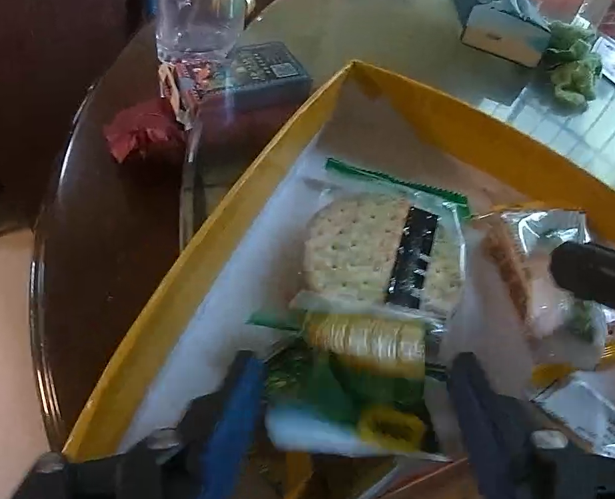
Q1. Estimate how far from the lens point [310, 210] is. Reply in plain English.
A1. 0.195 meters, roughly.

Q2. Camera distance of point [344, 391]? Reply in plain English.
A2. Approximately 0.129 meters.

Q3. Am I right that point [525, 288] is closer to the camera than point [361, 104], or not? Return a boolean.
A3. true

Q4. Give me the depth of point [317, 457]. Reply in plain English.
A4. I'd say 0.122 meters.

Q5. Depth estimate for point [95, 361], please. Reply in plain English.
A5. About 0.181 meters.

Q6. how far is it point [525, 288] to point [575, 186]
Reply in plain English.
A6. Estimated: 0.103 meters.

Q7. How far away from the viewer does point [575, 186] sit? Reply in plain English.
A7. Roughly 0.205 meters.

